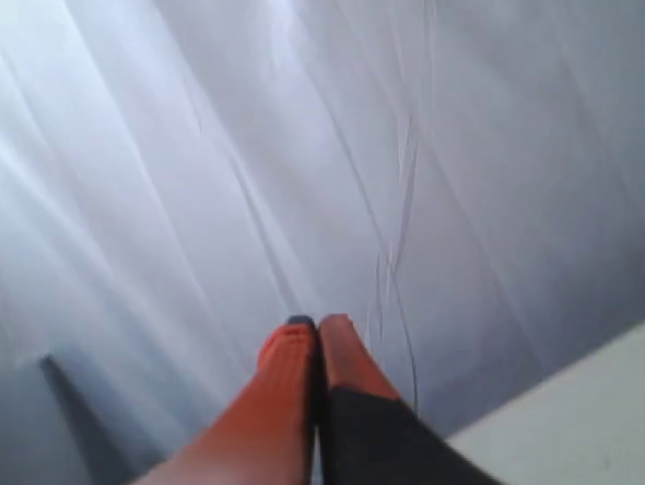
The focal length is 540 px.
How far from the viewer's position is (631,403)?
0.586 m

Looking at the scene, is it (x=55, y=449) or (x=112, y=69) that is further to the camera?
(x=55, y=449)

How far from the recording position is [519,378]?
2.841ft

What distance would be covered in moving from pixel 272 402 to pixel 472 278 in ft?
2.644

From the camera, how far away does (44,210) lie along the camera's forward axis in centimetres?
80.2

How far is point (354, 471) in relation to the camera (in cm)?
6.5

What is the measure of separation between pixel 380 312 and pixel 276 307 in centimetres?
16.2

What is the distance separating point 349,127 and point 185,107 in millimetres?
249

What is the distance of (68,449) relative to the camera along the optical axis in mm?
855

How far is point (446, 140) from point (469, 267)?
0.200 m

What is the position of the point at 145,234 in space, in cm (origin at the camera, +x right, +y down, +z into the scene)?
(-26.6, -1.2, 80.9)

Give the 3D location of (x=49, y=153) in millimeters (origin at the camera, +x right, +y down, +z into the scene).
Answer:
(-405, -132, 792)

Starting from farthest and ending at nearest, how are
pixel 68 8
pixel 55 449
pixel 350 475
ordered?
pixel 55 449
pixel 68 8
pixel 350 475

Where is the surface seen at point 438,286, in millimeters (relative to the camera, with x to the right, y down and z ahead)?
(181, 67, 847)

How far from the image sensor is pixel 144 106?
0.791m

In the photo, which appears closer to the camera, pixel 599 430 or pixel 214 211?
pixel 599 430

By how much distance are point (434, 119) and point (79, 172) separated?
1.782 ft

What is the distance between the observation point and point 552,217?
85.2 cm

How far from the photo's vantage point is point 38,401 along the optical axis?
0.846 m

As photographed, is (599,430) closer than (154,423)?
Yes

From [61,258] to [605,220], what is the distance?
838mm

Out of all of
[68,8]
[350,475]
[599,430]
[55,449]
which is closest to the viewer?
[350,475]

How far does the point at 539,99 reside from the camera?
32.84 inches
